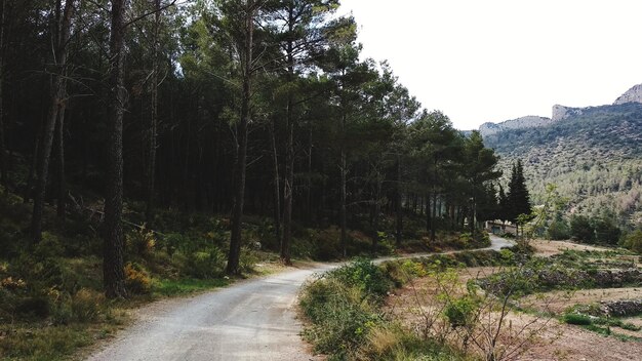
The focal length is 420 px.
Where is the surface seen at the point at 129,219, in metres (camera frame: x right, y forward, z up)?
(-9.59, 21.06, -1.98)

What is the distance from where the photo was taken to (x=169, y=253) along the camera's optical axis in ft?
53.0

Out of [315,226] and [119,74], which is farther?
[315,226]

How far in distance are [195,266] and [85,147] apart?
851 inches

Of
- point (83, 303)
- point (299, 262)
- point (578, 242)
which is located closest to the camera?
point (83, 303)

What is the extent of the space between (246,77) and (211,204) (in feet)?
83.8

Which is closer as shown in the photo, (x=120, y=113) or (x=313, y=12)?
(x=120, y=113)

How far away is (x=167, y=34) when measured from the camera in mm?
21875

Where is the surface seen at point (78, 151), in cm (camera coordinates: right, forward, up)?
(-1992, 3450, 240)

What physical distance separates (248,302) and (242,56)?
1051 centimetres

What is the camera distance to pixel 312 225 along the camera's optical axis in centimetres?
3659

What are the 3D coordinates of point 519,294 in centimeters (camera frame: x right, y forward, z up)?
(266, 564, -153)

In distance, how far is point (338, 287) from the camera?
10.4 m

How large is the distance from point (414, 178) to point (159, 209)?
26386 millimetres

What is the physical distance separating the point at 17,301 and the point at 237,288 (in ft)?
21.2

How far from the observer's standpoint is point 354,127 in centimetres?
2536

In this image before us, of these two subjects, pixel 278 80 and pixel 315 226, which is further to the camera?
pixel 315 226

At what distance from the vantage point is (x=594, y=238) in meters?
75.7

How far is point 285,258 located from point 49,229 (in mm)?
10549

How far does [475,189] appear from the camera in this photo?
5194 cm

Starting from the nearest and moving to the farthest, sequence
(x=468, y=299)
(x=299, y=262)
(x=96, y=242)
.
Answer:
(x=468, y=299), (x=96, y=242), (x=299, y=262)

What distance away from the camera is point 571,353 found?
28.8 feet

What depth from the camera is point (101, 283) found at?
37.2 ft
